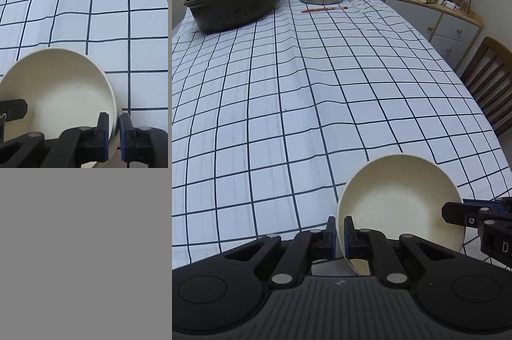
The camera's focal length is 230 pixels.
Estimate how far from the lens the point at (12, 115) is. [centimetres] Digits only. 18.5
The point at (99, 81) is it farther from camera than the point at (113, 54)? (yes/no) no
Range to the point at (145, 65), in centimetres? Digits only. 22.6
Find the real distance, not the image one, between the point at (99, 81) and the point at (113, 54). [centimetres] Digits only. 6.7
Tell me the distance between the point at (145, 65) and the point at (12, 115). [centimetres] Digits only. 13.6
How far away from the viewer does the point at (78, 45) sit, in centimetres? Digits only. 25.6
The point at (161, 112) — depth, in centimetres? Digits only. 20.7
